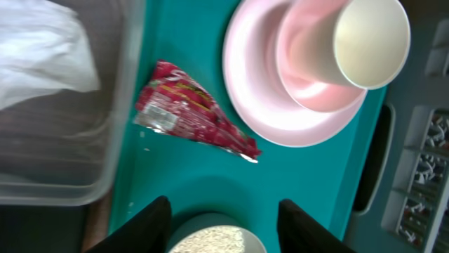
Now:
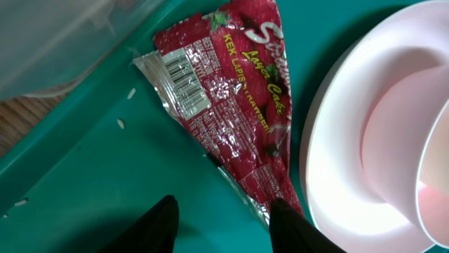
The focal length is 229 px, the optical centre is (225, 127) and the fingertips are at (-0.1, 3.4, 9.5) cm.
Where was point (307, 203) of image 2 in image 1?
[248, 127]
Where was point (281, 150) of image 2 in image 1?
[221, 117]
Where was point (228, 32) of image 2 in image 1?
[162, 84]
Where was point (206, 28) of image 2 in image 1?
[152, 89]
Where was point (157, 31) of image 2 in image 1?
[134, 104]
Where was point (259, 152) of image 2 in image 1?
[214, 123]
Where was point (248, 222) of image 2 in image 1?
[235, 159]
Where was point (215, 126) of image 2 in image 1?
[187, 125]
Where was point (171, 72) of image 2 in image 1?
[150, 115]
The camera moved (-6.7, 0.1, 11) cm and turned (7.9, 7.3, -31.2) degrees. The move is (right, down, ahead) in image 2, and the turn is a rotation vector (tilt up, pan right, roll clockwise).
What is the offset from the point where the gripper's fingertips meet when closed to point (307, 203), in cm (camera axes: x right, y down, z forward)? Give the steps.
Same point in image 1: (248, 127)
Lens distortion: small
Without the rotation = (248, 127) rotated by (-7.9, -7.3, 31.2) degrees = (208, 161)
Parallax in x = 208 - 307 = -99 px
Pixels from centre = 208 - 225 = -17 px
Depth = (focal length × move right - pixels from centre × move ahead) / parallax = (229 × (-6.7) - (-17) × 11) / (-99) = (-1534.3 - (-187)) / (-99) = -1347.3 / (-99) = 13.6 cm
Right of the camera = (x - centre x) × depth / focal length = (307 - 225) × 13.6 / 229 = 4.9 cm
Down from the camera = (y - centre y) × depth / focal length = (203 - 127) × 13.6 / 229 = 4.5 cm
Offset = (right, down, depth) - fingertips = (4.9, 4.5, 13.6) - (-0.1, 3.4, 9.5) = (5.0, 1.1, 4.1) cm
Would closing now pinch that exact spot? no
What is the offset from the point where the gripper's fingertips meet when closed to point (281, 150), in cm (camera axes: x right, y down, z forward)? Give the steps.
Same point in image 1: (221, 117)
Lens distortion: small
Without the rotation = (221, 117) rotated by (-7.9, -7.3, 31.2) degrees = (190, 139)
Parallax in x = 190 - 281 = -91 px
Pixels from centre = 190 - 225 = -35 px
Depth = (focal length × move right - pixels from centre × move ahead) / parallax = (229 × (-6.7) - (-35) × 11) / (-91) = (-1534.3 - (-385)) / (-91) = -1149.3 / (-91) = 12.6 cm
Right of the camera = (x - centre x) × depth / focal length = (281 - 225) × 12.6 / 229 = 3.1 cm
Down from the camera = (y - centre y) × depth / focal length = (150 - 127) × 12.6 / 229 = 1.3 cm
Offset = (right, down, depth) - fingertips = (3.1, 1.3, 12.6) - (-0.1, 3.4, 9.5) = (3.2, -2.1, 3.1) cm
Would closing now pinch that exact spot? no
